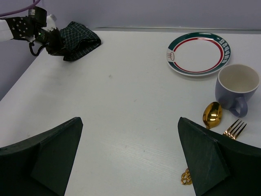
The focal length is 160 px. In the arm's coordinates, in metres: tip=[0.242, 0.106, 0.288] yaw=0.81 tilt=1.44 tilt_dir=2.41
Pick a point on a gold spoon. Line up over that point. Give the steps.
Gold spoon: at (212, 114)
Going straight down, the gripper lands at: (162, 169)
Offset right in the image ≈ 0.139 m
Offset up in the image ≈ 0.118 m
Image right, in the arm's axes = (cos(yaw), sin(yaw)) = (cos(0.81), sin(0.81)) = (0.689, 0.724)
Image up, in the arm's axes = (-sin(yaw), cos(yaw)) = (-0.724, 0.689)
Move = offset right · image right + offset up · image up = 0.139 · (0.689, 0.724) + 0.118 · (-0.724, 0.689) = (0.010, 0.182) m
Target = tip + move = (0.242, 0.106) + (0.010, 0.182) = (0.252, 0.288) m
Distance to move = √(0.010² + 0.182²) = 0.182 m
Already lined up (within 0.02 m)? 0.182 ≥ 0.02, so no
